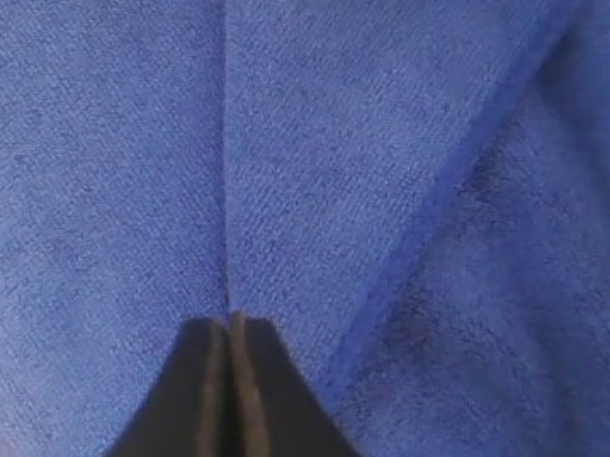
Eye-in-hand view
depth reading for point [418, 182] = 7.0 inches.
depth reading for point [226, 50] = 6.9 inches.
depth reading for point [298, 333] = 6.7 inches.
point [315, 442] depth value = 3.4 inches.
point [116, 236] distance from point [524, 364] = 3.4 inches.
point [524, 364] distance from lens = 7.1 inches.
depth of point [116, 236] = 6.8 inches.
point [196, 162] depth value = 6.9 inches.
